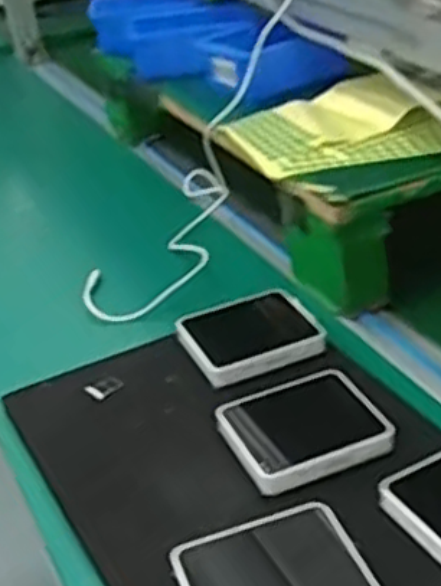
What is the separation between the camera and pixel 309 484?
0.566m

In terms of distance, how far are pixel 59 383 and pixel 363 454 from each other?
254 mm

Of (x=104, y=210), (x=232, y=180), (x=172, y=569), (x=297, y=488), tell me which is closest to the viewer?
(x=172, y=569)

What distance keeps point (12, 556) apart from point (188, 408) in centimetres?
97.1

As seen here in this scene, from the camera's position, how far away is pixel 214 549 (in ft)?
1.708

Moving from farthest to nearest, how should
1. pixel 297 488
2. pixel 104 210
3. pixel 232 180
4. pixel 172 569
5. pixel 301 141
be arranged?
pixel 104 210
pixel 232 180
pixel 301 141
pixel 297 488
pixel 172 569

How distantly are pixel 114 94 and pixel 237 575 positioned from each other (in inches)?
29.43

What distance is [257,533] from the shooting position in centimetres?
52.5

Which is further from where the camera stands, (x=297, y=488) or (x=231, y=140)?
(x=231, y=140)

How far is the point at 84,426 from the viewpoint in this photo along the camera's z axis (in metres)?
0.657

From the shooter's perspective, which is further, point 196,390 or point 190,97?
point 190,97

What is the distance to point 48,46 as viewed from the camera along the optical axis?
5.472 ft

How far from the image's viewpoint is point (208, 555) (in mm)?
519

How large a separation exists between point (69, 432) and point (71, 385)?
53mm

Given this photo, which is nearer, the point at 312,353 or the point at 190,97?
the point at 312,353

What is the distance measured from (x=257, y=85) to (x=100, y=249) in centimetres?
122.2

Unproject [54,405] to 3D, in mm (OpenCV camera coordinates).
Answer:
(-127, 86, 681)

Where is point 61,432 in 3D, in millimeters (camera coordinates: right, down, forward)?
(-117, 103, 655)

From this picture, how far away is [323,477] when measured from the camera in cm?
57.0

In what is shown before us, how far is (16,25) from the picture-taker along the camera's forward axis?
1.884 metres

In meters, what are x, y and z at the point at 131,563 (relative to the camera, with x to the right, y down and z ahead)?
(-0.053, 0.163, 0.530)

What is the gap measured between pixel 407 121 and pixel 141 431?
38.1 cm

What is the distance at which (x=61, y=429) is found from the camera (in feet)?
2.159
